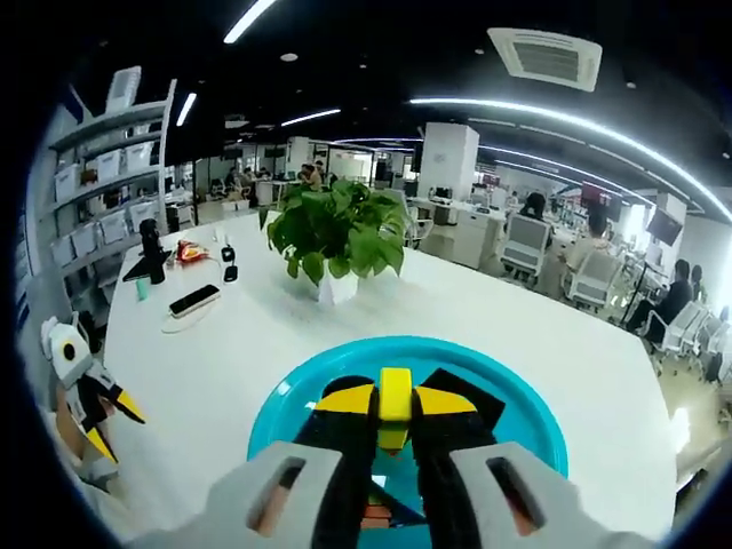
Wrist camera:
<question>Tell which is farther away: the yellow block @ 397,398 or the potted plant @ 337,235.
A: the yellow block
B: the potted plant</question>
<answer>B: the potted plant</answer>
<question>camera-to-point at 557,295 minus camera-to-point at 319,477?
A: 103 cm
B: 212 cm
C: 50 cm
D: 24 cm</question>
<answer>B: 212 cm</answer>
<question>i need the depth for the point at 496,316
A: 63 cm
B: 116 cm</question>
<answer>A: 63 cm</answer>
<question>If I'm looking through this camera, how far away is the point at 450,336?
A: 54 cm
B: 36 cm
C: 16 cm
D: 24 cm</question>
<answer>A: 54 cm</answer>
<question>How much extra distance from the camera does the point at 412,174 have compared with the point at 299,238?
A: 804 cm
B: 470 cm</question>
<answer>B: 470 cm</answer>
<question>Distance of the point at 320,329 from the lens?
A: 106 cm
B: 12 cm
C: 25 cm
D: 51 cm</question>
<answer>D: 51 cm</answer>
